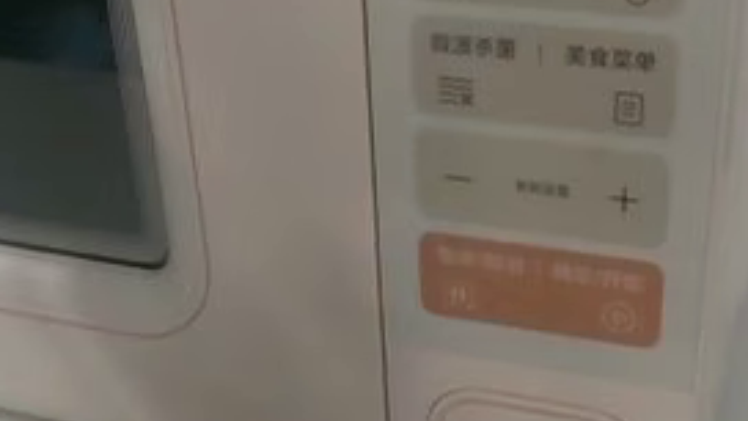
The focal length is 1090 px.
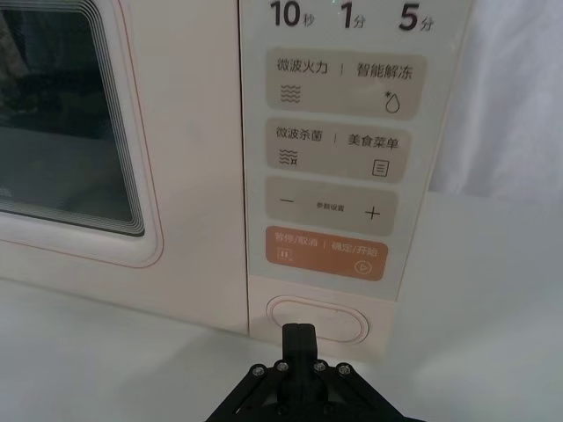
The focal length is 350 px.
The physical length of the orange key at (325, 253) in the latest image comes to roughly 0.06m.
